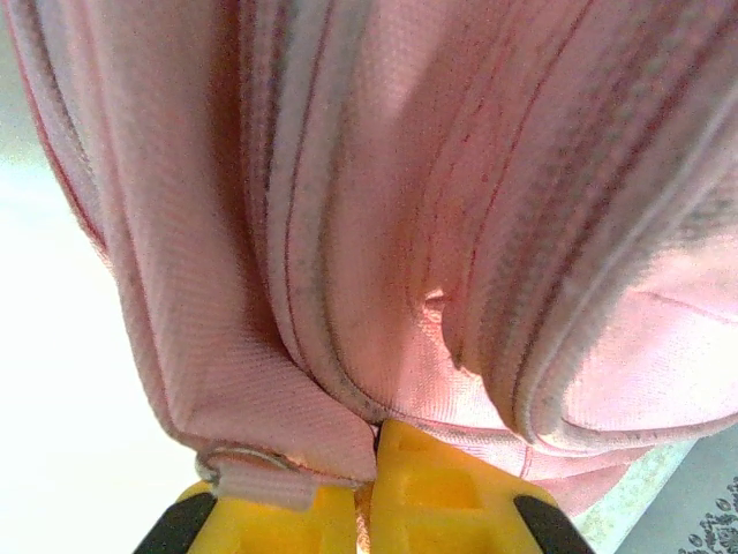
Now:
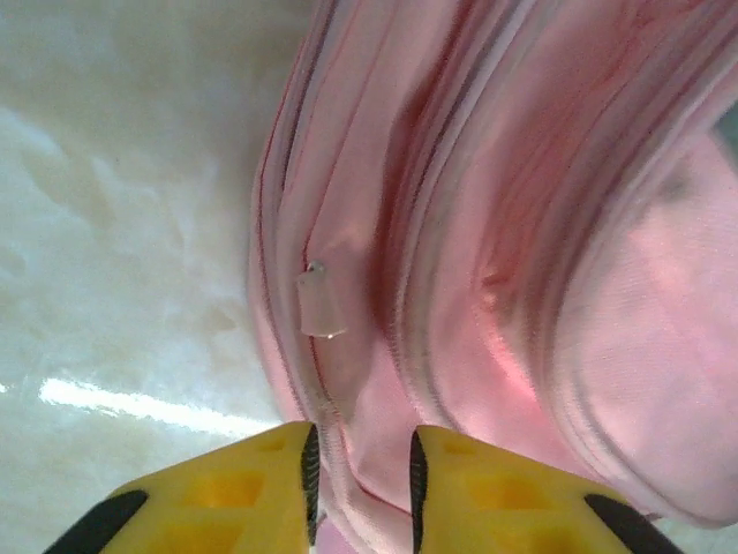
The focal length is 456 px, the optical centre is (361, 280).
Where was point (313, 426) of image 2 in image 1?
on the gripper
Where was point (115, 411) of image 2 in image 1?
out of view
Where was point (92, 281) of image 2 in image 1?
out of view
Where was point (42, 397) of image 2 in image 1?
out of view
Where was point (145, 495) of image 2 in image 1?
on the gripper
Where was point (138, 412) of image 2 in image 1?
out of view
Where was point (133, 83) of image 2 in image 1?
out of view
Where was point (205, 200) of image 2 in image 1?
out of view
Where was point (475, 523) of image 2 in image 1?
on the gripper
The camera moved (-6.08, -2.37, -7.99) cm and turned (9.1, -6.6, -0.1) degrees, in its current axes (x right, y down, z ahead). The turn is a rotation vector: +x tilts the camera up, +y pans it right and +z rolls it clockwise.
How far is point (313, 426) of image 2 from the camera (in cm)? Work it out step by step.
Same point in image 1: it moves with the camera, so can't triangulate
Depth ≈ 9.0 cm
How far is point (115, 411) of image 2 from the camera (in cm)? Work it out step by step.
Same point in image 1: out of view, so can't triangulate
Depth ≈ 16.3 cm
